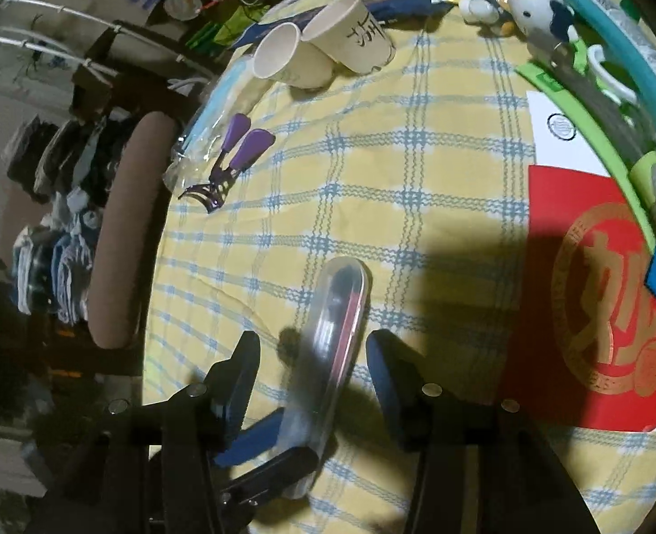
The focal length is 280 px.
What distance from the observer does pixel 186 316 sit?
22.6 cm

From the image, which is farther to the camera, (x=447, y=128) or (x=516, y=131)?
(x=447, y=128)

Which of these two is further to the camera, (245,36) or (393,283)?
(245,36)

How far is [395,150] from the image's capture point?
128 millimetres

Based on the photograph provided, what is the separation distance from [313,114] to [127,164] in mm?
730

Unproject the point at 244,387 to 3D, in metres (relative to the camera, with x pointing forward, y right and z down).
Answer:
(0.090, -0.030, 0.044)

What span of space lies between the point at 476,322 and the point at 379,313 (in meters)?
0.044

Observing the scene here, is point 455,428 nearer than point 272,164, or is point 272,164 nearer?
point 455,428

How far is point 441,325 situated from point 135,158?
2.734 ft

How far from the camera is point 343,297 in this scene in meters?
0.131

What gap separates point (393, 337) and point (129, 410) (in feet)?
0.345

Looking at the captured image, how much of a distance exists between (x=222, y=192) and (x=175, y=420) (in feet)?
0.652

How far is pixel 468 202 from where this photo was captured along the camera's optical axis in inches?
4.12

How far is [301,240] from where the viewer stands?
0.503ft

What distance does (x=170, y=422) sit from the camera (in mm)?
60

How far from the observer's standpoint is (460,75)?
4.33 inches

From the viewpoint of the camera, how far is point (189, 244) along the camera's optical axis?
0.242m

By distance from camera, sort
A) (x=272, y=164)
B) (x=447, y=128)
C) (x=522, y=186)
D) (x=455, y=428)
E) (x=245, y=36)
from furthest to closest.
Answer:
1. (x=245, y=36)
2. (x=272, y=164)
3. (x=447, y=128)
4. (x=522, y=186)
5. (x=455, y=428)

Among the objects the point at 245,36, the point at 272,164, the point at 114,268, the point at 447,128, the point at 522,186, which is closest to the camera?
the point at 522,186

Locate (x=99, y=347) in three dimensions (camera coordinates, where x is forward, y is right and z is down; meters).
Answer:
(0.566, -0.652, 0.234)

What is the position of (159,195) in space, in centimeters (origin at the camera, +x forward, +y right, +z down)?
(65.3, -47.2, -20.2)

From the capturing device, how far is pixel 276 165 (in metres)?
0.177
